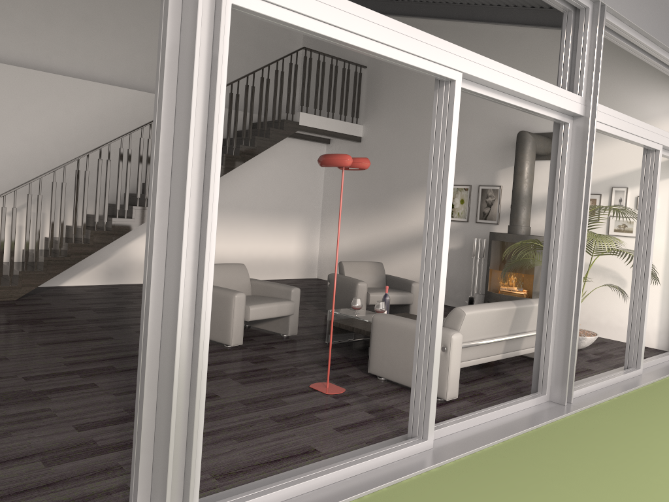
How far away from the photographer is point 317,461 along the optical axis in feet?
10.2

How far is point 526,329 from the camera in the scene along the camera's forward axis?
511cm

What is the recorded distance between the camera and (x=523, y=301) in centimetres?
501

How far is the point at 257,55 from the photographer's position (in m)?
11.5

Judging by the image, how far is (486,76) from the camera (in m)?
3.49

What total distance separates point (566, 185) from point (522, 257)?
271 cm

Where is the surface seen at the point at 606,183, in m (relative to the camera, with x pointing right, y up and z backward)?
(3.50, 0.58, -7.46)

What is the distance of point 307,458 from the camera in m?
3.19

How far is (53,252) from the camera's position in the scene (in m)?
7.85

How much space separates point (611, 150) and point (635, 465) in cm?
499

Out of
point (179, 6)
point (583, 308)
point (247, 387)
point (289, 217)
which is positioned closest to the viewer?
point (179, 6)

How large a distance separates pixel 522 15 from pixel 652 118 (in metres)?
2.49

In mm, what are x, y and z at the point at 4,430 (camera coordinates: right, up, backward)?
(-1866, -1140, -3271)

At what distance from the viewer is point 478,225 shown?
8.86m

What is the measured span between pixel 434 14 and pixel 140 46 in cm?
502

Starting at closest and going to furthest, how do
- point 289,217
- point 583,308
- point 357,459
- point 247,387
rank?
1. point 357,459
2. point 247,387
3. point 583,308
4. point 289,217

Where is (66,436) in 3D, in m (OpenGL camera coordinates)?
(-1.50, -1.17, -3.25)

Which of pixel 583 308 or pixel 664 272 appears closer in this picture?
pixel 664 272

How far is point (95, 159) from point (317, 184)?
4314 mm

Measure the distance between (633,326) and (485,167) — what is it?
3774 millimetres

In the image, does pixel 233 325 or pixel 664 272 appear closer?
pixel 233 325

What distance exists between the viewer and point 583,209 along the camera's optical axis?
175 inches

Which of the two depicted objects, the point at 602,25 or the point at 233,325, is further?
the point at 233,325
